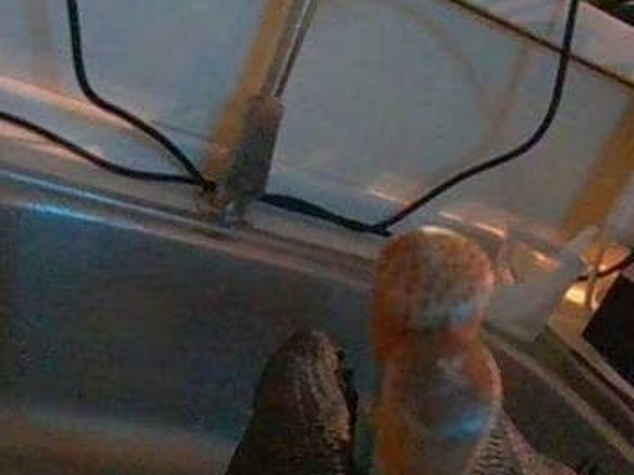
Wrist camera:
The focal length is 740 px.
Between point (485, 211) and point (222, 247), the one closer to the camera is point (222, 247).
Seen from the camera, point (9, 51) lies at a depth of 49 cm.
Ranking point (586, 463) and point (397, 83) by depth, the farther comes out as point (397, 83).
Relative to the camera, point (101, 159) sits at a depth of 52 cm.
The depth of point (292, 42) is 50 cm.
The straight-line distance between point (9, 51) and point (101, 159) is 9 cm.
